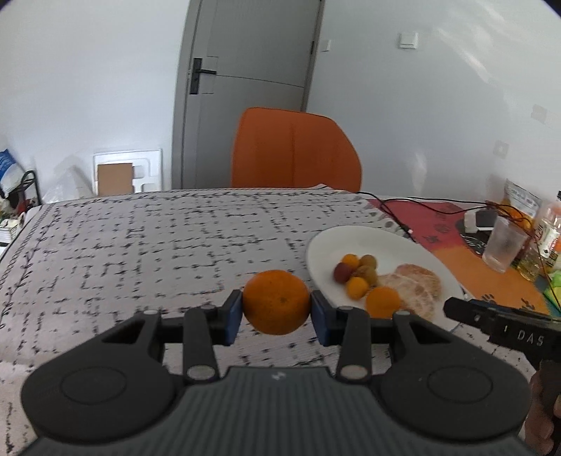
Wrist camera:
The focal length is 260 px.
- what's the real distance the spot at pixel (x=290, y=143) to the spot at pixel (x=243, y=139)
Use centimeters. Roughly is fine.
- The distance is about 19 cm.
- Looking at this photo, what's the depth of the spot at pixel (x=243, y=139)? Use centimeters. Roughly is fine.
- 68 cm or so.
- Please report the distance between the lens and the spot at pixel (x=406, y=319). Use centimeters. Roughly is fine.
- Close to 9 cm.
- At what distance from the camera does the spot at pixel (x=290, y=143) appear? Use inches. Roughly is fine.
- 32 in.
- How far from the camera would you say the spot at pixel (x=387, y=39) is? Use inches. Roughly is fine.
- Roughly 36 in.
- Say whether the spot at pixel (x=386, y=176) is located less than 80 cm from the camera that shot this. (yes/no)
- No.
